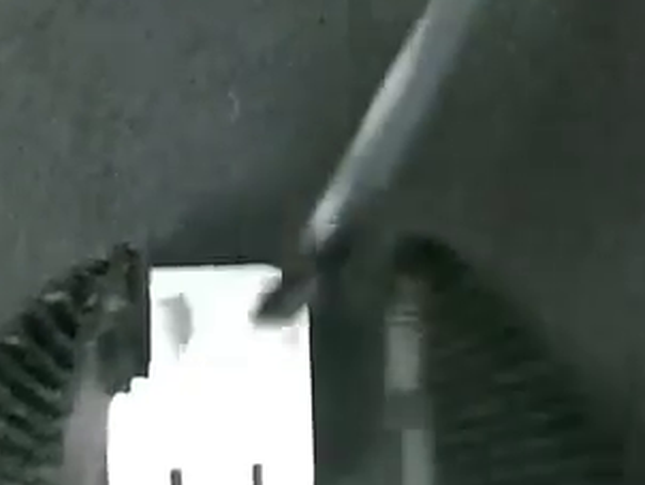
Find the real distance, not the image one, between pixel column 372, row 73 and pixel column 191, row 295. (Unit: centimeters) 4.8 centimeters.
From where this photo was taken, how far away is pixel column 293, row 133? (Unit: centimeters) 15.4 centimeters.
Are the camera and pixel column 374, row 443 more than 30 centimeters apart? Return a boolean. False
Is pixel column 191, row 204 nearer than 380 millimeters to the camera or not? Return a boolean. True
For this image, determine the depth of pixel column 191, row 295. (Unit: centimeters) 12.9 centimeters.
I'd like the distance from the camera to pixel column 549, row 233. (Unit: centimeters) 16.4 centimeters.
